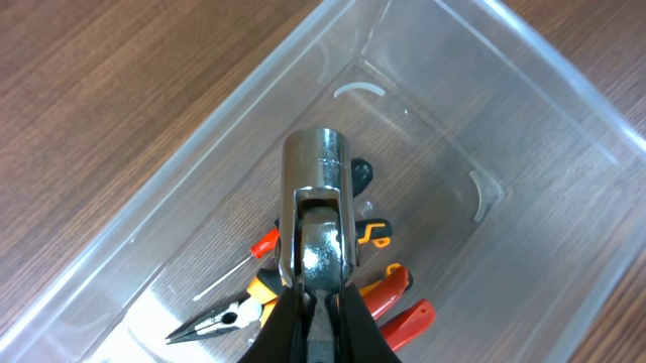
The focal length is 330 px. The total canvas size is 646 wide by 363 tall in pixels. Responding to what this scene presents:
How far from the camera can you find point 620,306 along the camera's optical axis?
0.832ft

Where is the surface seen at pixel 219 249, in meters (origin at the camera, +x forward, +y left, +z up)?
(0.224, 0.071, -0.046)

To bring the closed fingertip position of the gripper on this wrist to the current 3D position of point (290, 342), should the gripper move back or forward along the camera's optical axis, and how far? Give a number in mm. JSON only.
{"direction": "back", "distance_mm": 33}

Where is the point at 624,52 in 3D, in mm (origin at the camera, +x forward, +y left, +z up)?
(273, -253, 109)

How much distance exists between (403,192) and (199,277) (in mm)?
156

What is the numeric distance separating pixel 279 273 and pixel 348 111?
125 millimetres

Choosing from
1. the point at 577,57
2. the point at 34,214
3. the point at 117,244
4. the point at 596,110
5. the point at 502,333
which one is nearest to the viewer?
the point at 117,244

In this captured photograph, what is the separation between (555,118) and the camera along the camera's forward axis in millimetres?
167

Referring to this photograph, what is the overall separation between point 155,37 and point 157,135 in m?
0.072

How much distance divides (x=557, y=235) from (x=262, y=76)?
253mm

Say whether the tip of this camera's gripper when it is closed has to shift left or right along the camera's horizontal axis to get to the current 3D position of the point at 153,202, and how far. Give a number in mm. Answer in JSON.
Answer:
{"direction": "left", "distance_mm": 70}

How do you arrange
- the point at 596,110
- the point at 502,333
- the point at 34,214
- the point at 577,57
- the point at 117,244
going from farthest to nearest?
the point at 577,57 > the point at 502,333 > the point at 34,214 > the point at 596,110 > the point at 117,244

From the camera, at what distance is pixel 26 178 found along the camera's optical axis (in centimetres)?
21.6

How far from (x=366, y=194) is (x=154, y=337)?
173 mm

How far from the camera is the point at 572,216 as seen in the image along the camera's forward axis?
25.6cm

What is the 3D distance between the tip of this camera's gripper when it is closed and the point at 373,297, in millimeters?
106

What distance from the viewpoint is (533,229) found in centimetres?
25.1

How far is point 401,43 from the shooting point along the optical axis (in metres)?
0.207

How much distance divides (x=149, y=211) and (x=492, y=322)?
24.2cm

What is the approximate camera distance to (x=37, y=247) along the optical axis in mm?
213

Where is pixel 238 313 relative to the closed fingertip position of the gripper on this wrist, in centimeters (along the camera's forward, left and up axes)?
(11.4, 5.4, -5.0)

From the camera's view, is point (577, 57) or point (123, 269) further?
point (577, 57)

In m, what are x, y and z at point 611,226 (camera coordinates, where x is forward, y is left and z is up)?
(0.259, -0.229, -0.035)

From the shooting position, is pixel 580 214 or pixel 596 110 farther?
pixel 580 214

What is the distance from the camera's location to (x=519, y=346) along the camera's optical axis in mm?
243

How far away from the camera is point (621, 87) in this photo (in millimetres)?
270
